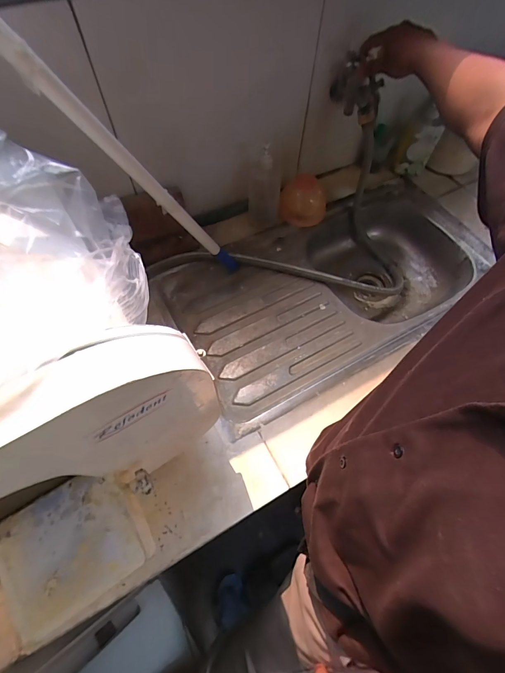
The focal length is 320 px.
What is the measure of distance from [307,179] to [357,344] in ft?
1.348

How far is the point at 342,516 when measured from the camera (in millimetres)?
365

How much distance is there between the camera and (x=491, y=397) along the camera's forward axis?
24.0 cm

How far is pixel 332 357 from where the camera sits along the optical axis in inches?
24.50

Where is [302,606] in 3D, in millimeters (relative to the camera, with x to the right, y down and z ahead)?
(83, 445, 528)

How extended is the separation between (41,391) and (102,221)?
0.820 ft

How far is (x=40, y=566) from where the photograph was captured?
0.322m

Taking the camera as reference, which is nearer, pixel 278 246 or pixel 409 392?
pixel 409 392

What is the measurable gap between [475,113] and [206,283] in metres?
0.511

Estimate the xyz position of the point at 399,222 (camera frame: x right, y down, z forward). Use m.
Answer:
(0.396, -0.308, 0.864)

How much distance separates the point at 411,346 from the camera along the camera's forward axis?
2.063 feet

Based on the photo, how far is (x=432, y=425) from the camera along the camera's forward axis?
0.277 metres

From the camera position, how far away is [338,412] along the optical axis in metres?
0.565

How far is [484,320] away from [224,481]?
1.377 ft

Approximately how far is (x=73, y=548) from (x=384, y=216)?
0.927 m

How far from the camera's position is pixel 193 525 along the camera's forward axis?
48.0 cm

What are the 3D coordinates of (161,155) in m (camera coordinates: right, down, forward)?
(-0.178, -0.354, 0.625)

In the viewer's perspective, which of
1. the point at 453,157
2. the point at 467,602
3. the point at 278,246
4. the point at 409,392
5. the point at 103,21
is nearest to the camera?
the point at 467,602

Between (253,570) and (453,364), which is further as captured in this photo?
(253,570)

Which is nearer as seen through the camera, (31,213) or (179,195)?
(31,213)

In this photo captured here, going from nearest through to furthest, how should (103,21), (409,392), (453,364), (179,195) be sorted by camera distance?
(453,364)
(409,392)
(103,21)
(179,195)

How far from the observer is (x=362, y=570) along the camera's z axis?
1.136 ft

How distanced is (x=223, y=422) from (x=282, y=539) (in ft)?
2.814
